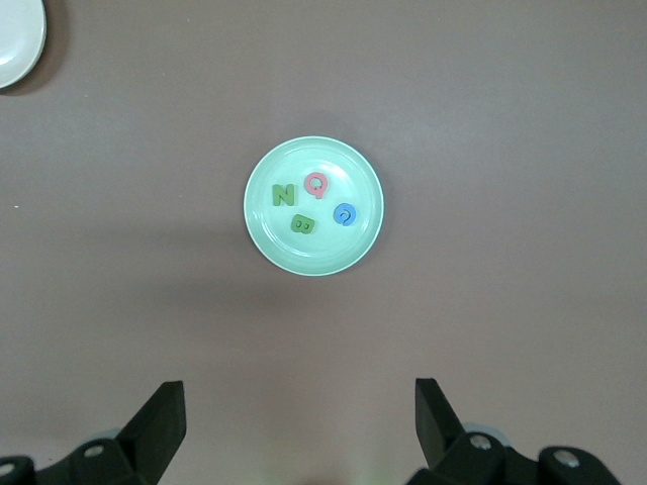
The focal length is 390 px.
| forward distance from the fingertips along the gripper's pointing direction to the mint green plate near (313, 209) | 423 mm |
